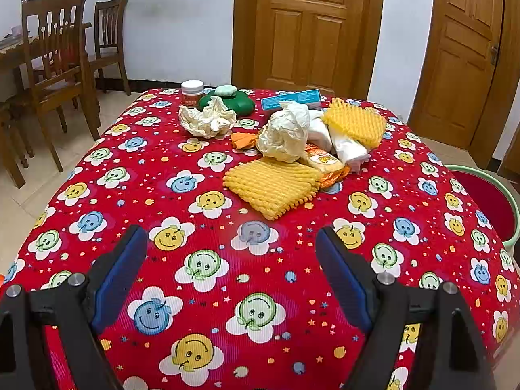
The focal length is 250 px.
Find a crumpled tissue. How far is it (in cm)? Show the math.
Location: (207, 118)
Opposite edges: (183, 128), (234, 111)
Size in pixels = √((234 − 183)² + (128 − 111)²) = 54 px
Physical size ≈ 7.4 cm
Depth = focal length × physical size / size in pixels = 250 × 7.4 / 54 = 34.3 cm
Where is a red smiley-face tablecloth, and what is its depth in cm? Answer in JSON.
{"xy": [235, 298], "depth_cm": 15.9}
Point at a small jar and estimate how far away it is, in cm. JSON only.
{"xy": [192, 93], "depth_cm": 42.1}
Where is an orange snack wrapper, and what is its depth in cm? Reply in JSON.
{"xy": [324, 163], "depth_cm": 25.9}
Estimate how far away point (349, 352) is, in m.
0.115
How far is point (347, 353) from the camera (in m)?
0.115
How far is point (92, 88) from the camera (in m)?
1.363
